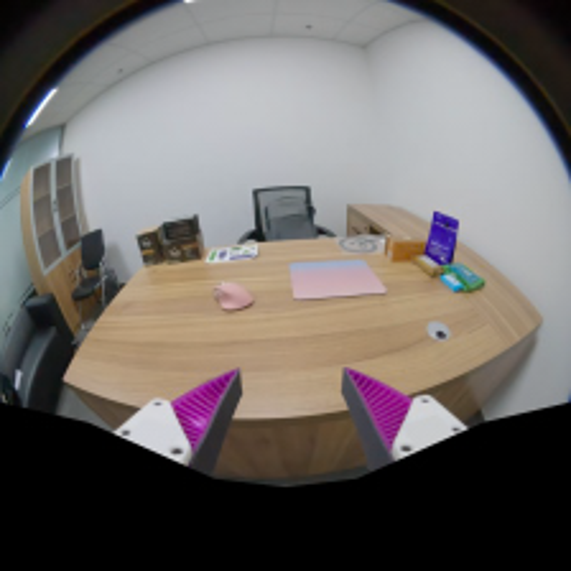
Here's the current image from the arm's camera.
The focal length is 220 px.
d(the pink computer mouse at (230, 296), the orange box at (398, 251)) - 23 inches
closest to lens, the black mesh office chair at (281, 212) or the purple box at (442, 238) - the purple box
